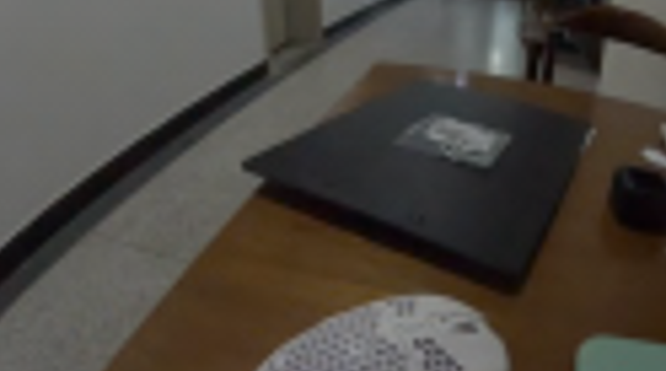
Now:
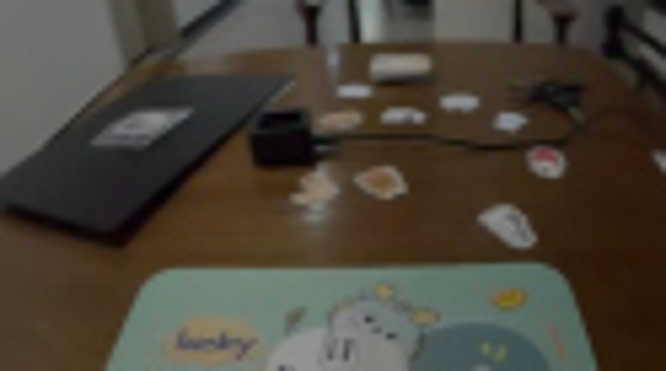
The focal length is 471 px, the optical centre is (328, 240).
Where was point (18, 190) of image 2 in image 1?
[322, 181]
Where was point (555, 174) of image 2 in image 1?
out of view
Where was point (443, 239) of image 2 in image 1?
out of view
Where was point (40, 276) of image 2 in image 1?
hidden
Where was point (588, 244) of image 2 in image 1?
out of view
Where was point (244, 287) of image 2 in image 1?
out of view
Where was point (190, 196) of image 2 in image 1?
[569, 243]
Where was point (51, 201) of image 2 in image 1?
[388, 208]
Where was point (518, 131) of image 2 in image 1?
out of view
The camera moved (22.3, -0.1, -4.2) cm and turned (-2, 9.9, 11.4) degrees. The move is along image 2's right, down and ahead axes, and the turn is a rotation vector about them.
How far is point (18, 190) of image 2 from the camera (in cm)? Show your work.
Same point in image 1: (322, 181)
Lens distortion: too large to triangulate
Depth by eye: about 38.3 cm
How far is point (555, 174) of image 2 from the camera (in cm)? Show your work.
Same point in image 1: out of view, so can't triangulate
Depth by eye: about 34.1 cm
